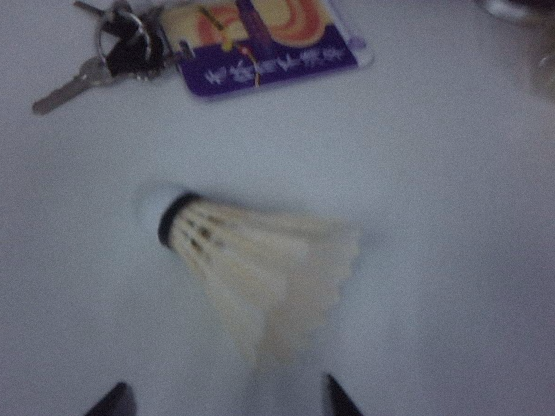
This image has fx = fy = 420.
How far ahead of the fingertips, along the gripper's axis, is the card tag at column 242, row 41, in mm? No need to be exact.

roughly 188 millimetres

